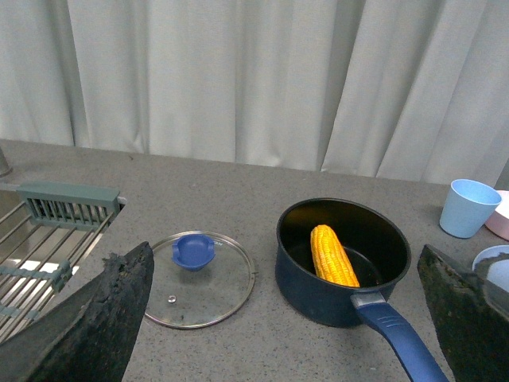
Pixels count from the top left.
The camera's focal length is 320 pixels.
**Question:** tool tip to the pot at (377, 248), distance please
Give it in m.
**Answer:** Roughly 0.408 m.

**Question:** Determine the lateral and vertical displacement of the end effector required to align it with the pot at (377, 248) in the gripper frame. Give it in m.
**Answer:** Right by 0.172 m and down by 0.234 m.

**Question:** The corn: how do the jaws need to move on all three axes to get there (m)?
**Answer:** Right by 0.091 m, down by 0.214 m and forward by 0.226 m.

